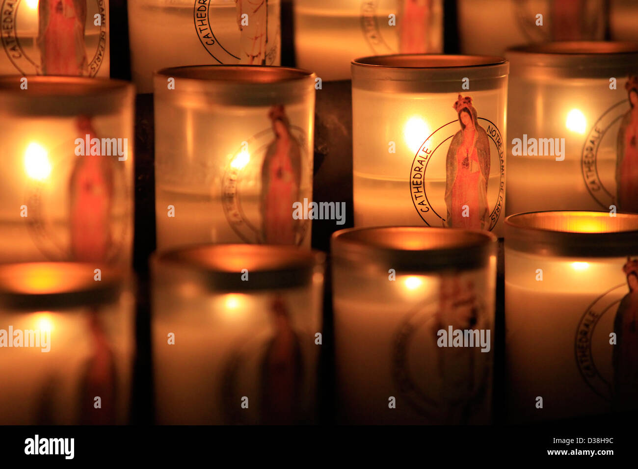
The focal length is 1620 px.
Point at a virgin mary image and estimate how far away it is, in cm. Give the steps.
Location: (280, 183)
Endpoints: (279, 243), (282, 106)
Apparent size = sqrt((282 - 279)^2 + (243 - 106)^2) = 137 px
True size: about 5.3 cm
Depth = focal length * true size / apparent size = 1620 * 5.3 / 137 = 62.7 cm
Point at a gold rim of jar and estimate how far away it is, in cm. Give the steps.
Location: (237, 260)
Endpoints: (150, 262), (323, 267)
Apparent size = sqrt((323 - 150)^2 + (267 - 262)^2) = 173 px
True size: about 6.0 cm
Depth = focal length * true size / apparent size = 1620 * 6.0 / 173 = 56.2 cm
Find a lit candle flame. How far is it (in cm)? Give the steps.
Location: (37, 162)
Endpoints: (32, 142), (40, 180)
Apparent size = sqrt((40 - 32)^2 + (180 - 142)^2) = 39 px
True size: about 1.4 cm
Depth = focal length * true size / apparent size = 1620 * 1.4 / 39 = 58.2 cm
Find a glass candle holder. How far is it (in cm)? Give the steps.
Location: (413, 324)
Endpoints: (412, 228), (415, 422)
Apparent size = sqrt((415 - 412)^2 + (422 - 228)^2) = 194 px
True size: about 6.9 cm
Depth = focal length * true size / apparent size = 1620 * 6.9 / 194 = 57.6 cm
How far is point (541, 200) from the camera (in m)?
0.713
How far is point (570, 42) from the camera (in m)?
0.729
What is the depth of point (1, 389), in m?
0.552
